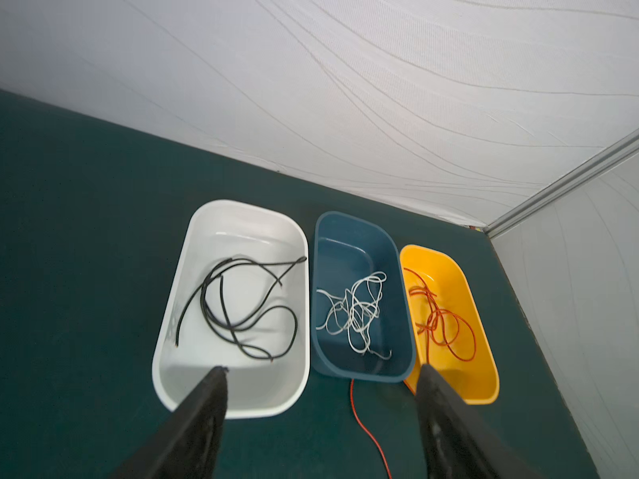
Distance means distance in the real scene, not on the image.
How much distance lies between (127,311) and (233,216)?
16.9 centimetres

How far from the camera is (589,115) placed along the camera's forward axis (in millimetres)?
514

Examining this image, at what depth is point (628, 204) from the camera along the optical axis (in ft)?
1.90

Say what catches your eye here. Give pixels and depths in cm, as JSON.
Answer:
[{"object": "white bin", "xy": [248, 224], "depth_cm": 41.3}]

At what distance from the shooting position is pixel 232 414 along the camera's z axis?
267 millimetres

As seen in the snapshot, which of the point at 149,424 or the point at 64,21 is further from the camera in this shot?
the point at 64,21

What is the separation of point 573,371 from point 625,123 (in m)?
0.51

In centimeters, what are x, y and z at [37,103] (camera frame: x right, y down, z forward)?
(-42.8, -19.4, 39.9)

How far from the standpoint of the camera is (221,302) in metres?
0.37

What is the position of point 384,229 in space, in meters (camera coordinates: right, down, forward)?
(0.148, -0.022, 0.607)

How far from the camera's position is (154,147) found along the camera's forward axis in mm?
452

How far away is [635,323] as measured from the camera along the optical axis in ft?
1.79

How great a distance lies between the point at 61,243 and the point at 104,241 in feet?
0.14

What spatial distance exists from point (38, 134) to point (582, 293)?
1.07 m

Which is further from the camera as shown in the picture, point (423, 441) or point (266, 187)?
point (266, 187)

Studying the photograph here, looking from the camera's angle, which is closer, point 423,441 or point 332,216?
point 423,441

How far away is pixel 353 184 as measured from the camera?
623 mm

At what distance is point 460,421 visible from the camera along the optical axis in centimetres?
7.3
